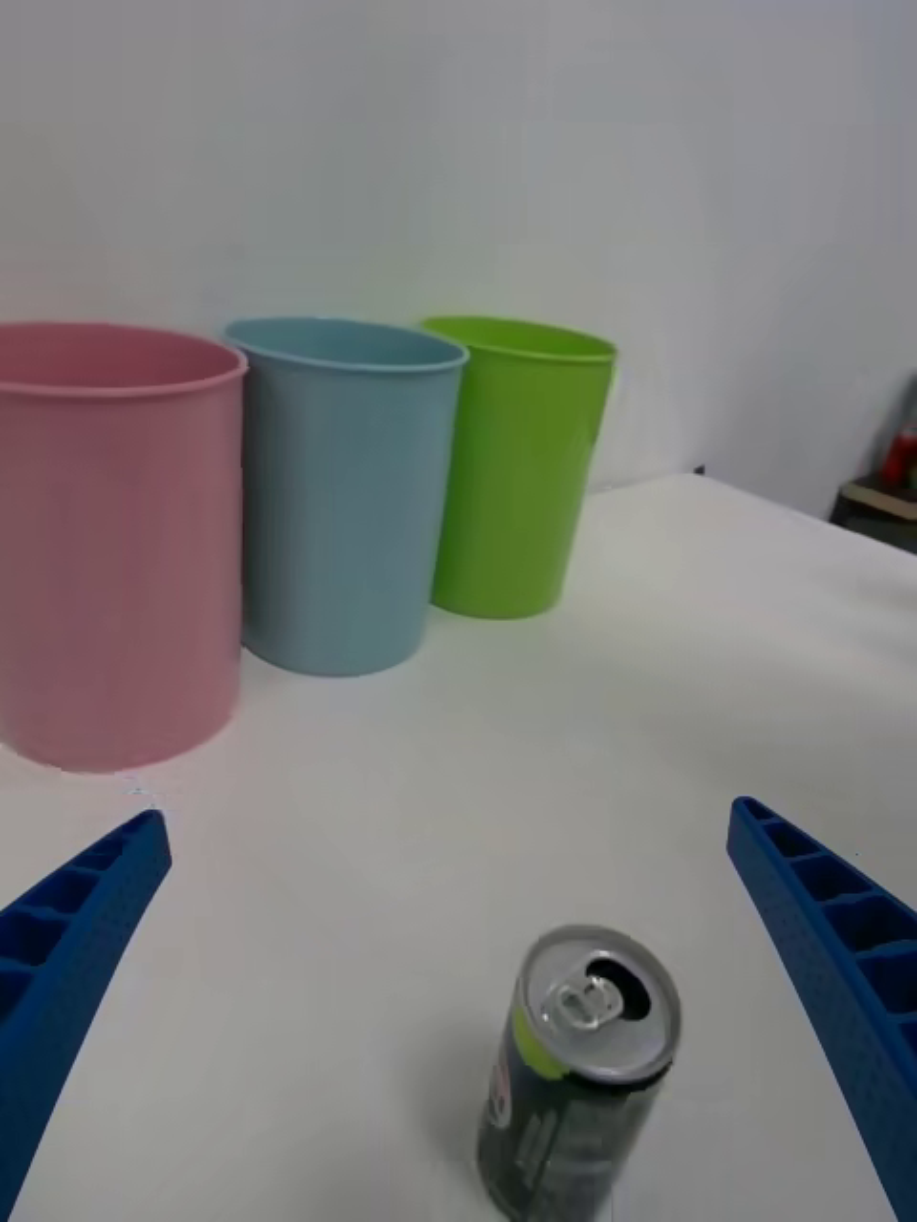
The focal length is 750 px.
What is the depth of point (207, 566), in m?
0.419
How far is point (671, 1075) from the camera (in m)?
0.316
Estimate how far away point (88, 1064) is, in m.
0.296
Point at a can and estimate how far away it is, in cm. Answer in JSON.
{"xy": [579, 1096], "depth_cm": 22.1}
